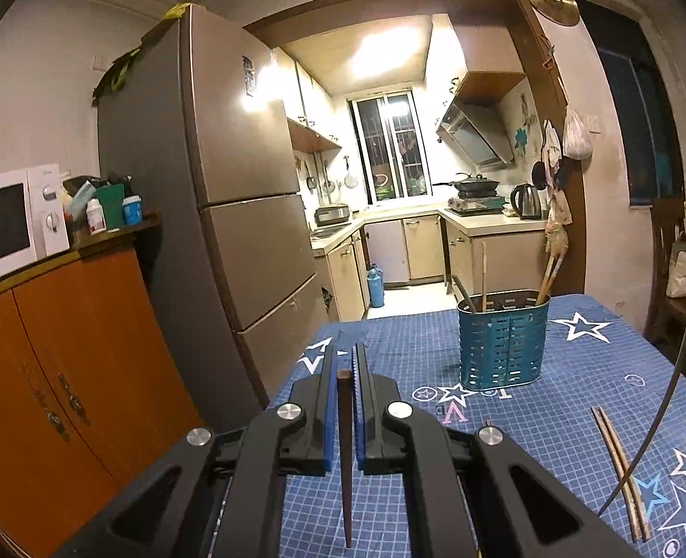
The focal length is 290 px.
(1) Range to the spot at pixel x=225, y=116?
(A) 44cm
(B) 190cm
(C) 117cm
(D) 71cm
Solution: (D) 71cm
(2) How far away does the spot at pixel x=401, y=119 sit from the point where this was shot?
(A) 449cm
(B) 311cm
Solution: (B) 311cm
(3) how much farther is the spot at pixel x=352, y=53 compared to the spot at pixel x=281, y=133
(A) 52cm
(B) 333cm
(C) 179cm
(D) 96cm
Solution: (D) 96cm
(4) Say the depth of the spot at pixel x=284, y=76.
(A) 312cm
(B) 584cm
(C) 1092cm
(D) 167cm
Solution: (D) 167cm
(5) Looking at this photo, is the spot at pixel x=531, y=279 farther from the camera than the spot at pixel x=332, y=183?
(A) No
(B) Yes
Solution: (A) No
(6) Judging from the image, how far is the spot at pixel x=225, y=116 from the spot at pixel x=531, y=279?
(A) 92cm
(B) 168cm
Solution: (B) 168cm
